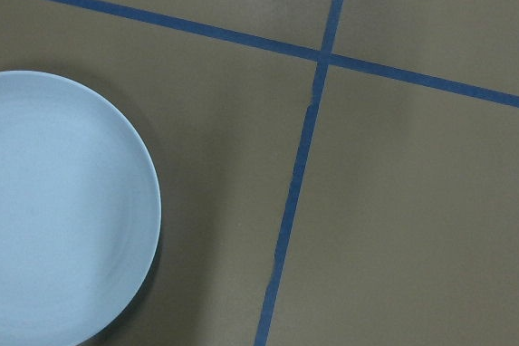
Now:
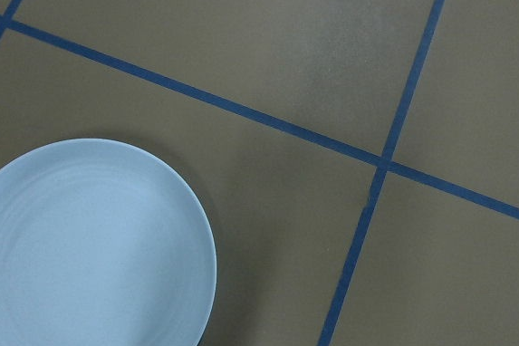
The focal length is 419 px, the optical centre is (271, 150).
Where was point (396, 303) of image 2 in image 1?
[350, 197]
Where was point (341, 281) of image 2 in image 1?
[292, 183]
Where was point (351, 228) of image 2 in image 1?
[297, 129]
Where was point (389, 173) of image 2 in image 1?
[330, 67]
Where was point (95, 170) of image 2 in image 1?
[18, 107]
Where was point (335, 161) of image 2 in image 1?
[273, 62]
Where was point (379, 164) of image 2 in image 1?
[320, 58]
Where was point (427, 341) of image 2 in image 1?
[384, 228]
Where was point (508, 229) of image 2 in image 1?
[458, 107]
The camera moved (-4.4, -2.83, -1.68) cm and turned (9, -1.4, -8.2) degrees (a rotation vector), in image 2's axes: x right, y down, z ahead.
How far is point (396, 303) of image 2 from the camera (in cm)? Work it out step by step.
In image 1: (350, 197)
Lens distortion: small
Without the rotation = (350, 197) rotated by (-9, 1.4, 8.2) degrees = (351, 278)
Disparity in x = 351 - 396 = -45 px
Pixels from centre = 351 - 271 = 80 px
Depth = (focal length * move right - pixels from centre * move ahead) / disparity = (419 * (-4.4) - 80 * (-1.68)) / (-45) = (-1843.6 - (-134.4)) / (-45) = -1709.2 / (-45) = 38.0 cm
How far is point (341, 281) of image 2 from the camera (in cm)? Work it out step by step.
In image 1: (292, 183)
Lens distortion: small
Without the rotation = (292, 183) rotated by (-9, 1.4, 8.2) degrees = (293, 254)
Disparity in x = 293 - 341 = -48 px
Pixels from centre = 293 - 271 = 22 px
Depth = (focal length * move right - pixels from centre * move ahead) / disparity = (419 * (-4.4) - 22 * (-1.68)) / (-48) = (-1843.6 - (-36.96)) / (-48) = -1806.64 / (-48) = 37.6 cm
